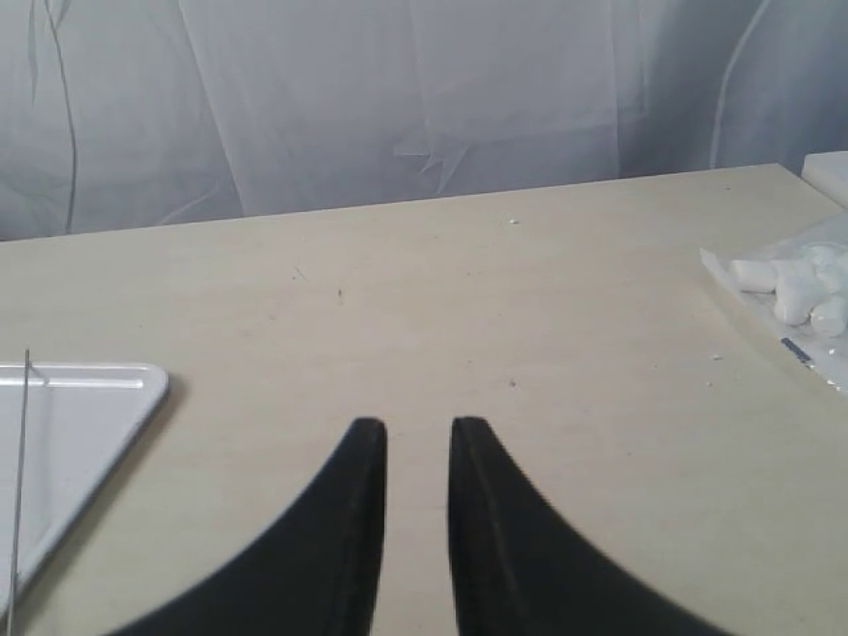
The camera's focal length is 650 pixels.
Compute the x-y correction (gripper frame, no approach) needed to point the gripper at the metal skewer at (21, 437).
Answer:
25.2cm left, then 16.3cm down.
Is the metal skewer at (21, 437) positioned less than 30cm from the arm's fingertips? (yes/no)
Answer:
No.
